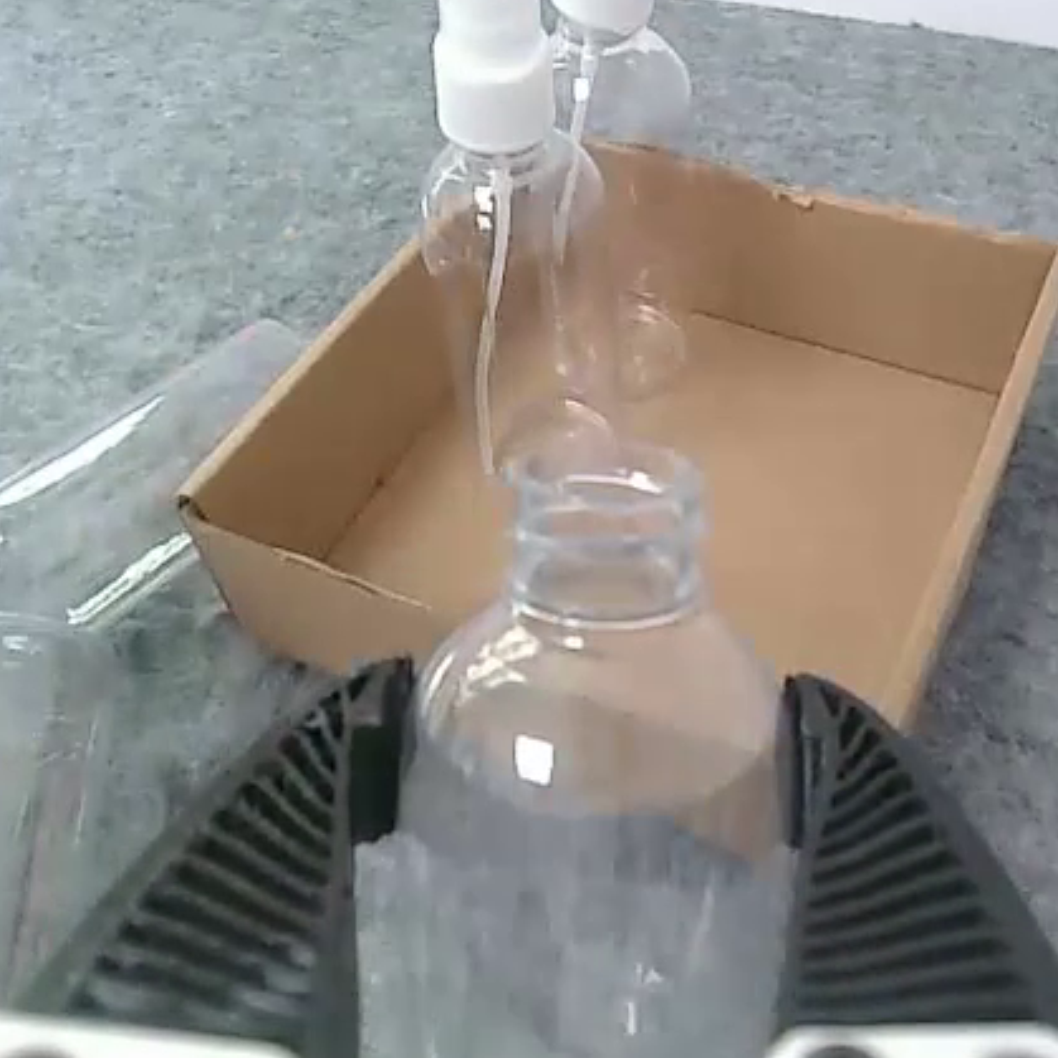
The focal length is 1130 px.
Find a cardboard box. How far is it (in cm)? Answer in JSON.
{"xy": [864, 337], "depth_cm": 32.1}
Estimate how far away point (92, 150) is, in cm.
42.2
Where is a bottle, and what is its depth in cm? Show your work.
Position in the image: (511, 208)
Opposite edges: (425, 193), (598, 177)
Size in the image = √((598 − 425)² + (193 − 177)²) = 174 px
Physical size ≈ 3.7 cm
Distance = focal length × physical size / size in the image = 1130 × 3.7 / 174 = 24.0 cm
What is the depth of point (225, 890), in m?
0.09
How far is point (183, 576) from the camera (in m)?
0.29
